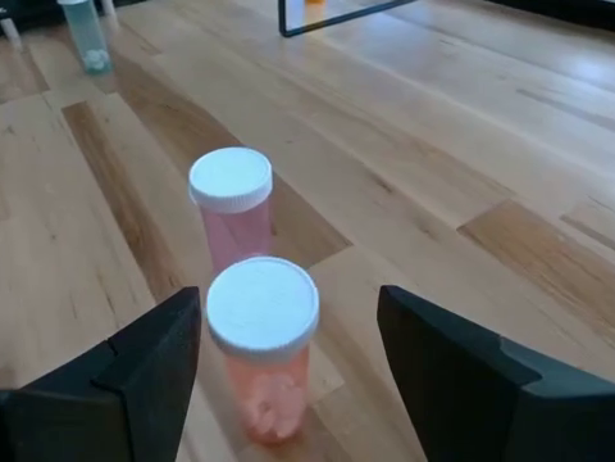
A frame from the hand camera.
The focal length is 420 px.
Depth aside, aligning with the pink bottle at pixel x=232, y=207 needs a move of 0.7 inches to the left and 0.7 inches up.
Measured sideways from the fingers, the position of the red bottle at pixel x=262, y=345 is 0.4 inches to the left.
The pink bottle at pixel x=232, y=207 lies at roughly 5.0 inches from the camera.
